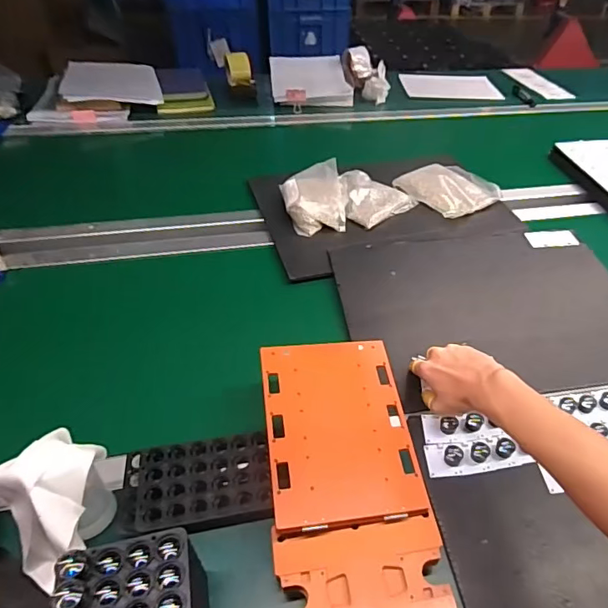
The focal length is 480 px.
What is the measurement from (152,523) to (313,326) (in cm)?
40.7

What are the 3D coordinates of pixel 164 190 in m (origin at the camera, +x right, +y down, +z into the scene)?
(-0.351, -0.282, 1.345)

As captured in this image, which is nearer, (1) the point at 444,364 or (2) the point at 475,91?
(1) the point at 444,364

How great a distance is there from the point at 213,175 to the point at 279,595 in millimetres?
1130

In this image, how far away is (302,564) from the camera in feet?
1.462

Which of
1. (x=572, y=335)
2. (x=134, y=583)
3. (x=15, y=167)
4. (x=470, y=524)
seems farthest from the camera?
(x=15, y=167)

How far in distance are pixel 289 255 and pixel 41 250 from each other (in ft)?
1.354

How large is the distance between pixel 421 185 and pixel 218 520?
2.459 feet

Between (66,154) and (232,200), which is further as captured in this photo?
(232,200)

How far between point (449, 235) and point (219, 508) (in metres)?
0.630

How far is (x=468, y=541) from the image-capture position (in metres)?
0.482

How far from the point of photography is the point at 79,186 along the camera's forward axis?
1.276 metres

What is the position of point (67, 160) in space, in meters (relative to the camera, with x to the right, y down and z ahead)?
(-0.550, -0.326, 1.268)

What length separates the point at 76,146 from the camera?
1276 mm

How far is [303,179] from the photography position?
3.174 feet

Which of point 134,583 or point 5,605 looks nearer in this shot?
point 134,583

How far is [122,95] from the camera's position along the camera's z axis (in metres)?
1.318

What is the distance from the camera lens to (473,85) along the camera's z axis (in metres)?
1.468

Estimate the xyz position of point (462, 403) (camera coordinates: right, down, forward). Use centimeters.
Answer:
(18.3, 11.7, 52.4)

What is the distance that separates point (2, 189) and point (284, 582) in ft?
3.662

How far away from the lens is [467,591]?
1.457 feet

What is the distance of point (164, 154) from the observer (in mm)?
1333

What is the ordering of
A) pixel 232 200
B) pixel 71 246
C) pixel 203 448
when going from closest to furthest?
pixel 203 448
pixel 71 246
pixel 232 200
